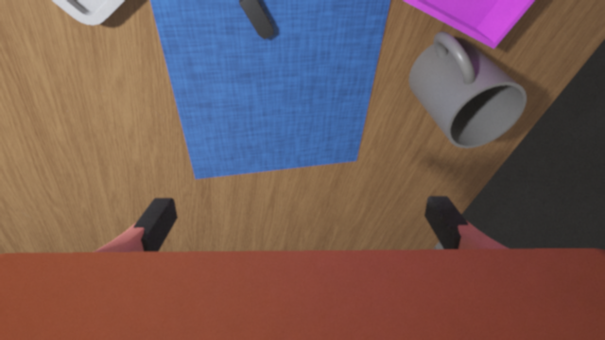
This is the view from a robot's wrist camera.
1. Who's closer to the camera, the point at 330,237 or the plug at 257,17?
The plug at 257,17
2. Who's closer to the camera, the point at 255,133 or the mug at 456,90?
The mug at 456,90
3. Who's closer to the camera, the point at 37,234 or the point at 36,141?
The point at 36,141
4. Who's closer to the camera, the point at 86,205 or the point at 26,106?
The point at 26,106
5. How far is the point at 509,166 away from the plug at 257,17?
217.9 centimetres
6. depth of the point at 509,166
207.1 centimetres
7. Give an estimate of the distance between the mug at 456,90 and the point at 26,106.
39.5 centimetres
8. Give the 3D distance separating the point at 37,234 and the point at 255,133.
31.2 centimetres
